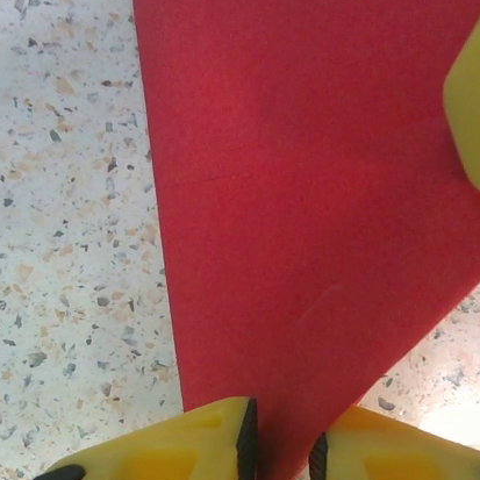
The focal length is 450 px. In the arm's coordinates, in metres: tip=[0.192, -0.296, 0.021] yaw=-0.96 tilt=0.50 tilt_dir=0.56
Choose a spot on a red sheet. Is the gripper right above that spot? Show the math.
Red sheet: at (327, 228)
Where the gripper would land: (282, 420)
Error right in the picture ≈ 0.010 m
Error up in the picture ≈ 0.040 m
Picture right, in the arm's axes = (cos(yaw), sin(yaw)) = (cos(-0.96), sin(-0.96)) = (0.574, -0.819)
Picture up, in the arm's axes = (-sin(yaw), cos(yaw)) = (0.819, 0.574)
Move = error right * picture right + error up * picture up = 0.010 * (0.574, -0.819) + 0.040 * (0.819, 0.574) = (0.038, 0.015) m
Goal = tip + move = (0.192, -0.296) + (0.038, 0.015) = (0.230, -0.281) m
Distance to move = sqrt(0.038^2 + 0.015^2) = 0.041 m
Lined up (within 0.02 m)? 0.041 >= 0.02, so no
